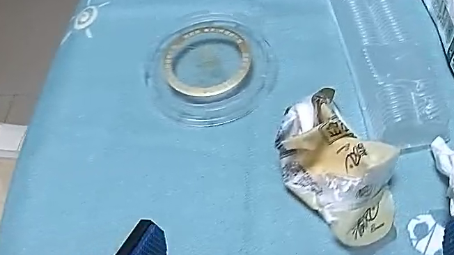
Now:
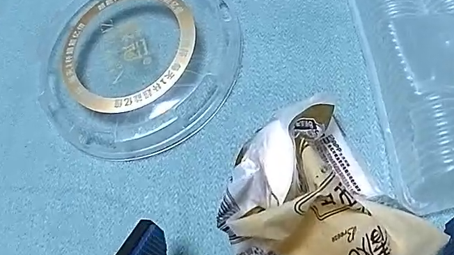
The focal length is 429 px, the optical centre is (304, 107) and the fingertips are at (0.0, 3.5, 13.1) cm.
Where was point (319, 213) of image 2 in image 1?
[329, 137]
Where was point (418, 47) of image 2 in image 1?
[380, 61]
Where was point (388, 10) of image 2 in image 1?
[363, 42]
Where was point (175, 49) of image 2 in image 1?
[238, 63]
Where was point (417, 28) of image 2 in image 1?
[379, 51]
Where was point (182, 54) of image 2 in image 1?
[243, 67]
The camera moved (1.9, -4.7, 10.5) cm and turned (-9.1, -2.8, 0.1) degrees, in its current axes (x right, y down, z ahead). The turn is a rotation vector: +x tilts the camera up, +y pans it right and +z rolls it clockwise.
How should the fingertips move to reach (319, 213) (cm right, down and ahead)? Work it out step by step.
In image 1: (329, 137)
Lens distortion: small
Without the rotation = (329, 137) rotated by (9.1, 2.8, -0.1) degrees = (350, 69)
Disparity in y = 69 − 213 = -144 px
Pixels from centre = 69 − 107 = -38 px
Depth = (focal length × move down − pixels from centre × move ahead) / disparity = (429 × (-4.7) − (-38) × 10.5) / (-144) = (-2016.3 − (-399)) / (-144) = -1617.3 / (-144) = 11.2 cm
Right of the camera = (x − centre x) × depth / focal length = (319 − 304) × 11.2 / 429 = 0.4 cm
Down from the camera = (y − centre y) × depth / focal length = (213 − 107) × 11.2 / 429 = 2.8 cm
Offset = (right, down, depth) − fingertips = (0.4, 2.8, 11.2) − (0.0, 3.5, 13.1) = (0.4, -0.7, -1.9) cm
Between the fingers? maybe
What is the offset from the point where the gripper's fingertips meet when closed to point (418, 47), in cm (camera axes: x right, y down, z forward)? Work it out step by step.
In image 1: (380, 61)
Lens distortion: small
Without the rotation = (380, 61) rotated by (9.1, 2.8, -0.1) degrees = (404, -11)
Disparity in y = -11 − 47 = -58 px
Pixels from centre = -11 − 107 = -118 px
Depth = (focal length × move down − pixels from centre × move ahead) / disparity = (429 × (-4.7) − (-118) × 10.5) / (-58) = (-2016.3 − (-1239)) / (-58) = -777.3 / (-58) = 13.4 cm
Right of the camera = (x − centre x) × depth / focal length = (418 − 304) × 13.4 / 429 = 3.6 cm
Down from the camera = (y − centre y) × depth / focal length = (47 − 107) × 13.4 / 429 = -1.9 cm
Offset = (right, down, depth) − fingertips = (3.6, -1.9, 13.4) − (0.0, 3.5, 13.1) = (3.6, -5.4, 0.3) cm
Between the fingers? no
